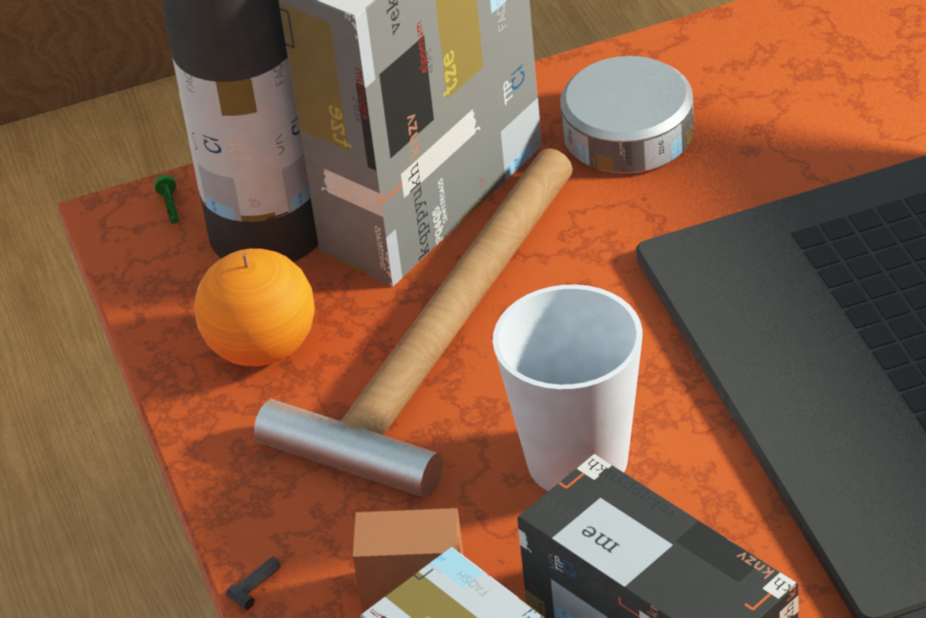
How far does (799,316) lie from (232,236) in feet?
1.162

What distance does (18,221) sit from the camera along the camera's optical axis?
125.28 inches

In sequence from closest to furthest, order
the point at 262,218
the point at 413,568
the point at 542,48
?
the point at 413,568 → the point at 262,218 → the point at 542,48

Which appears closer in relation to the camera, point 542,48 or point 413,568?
point 413,568

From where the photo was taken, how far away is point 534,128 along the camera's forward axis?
5.707 ft

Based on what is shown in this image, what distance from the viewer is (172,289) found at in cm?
168.6

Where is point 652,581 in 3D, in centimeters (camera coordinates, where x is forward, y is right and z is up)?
(137.7, 9.7, -13.9)

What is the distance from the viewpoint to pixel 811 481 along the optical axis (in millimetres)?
1508

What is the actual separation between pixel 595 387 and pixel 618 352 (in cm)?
6.7

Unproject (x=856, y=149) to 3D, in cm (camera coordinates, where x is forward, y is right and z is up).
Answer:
(172.8, 25.2, 10.2)

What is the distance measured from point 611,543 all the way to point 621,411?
11.3cm

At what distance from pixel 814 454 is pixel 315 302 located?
1.095 ft

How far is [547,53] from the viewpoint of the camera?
10.920 ft

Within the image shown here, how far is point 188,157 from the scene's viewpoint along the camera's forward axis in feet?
10.633

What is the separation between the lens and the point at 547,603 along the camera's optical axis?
1.447 m

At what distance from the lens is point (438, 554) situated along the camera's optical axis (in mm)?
1446

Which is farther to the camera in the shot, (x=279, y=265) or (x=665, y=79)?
(x=665, y=79)

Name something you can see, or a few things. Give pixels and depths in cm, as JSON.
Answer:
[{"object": "can", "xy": [627, 114], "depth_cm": 171.8}, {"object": "hex key", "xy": [252, 583], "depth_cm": 149.6}]
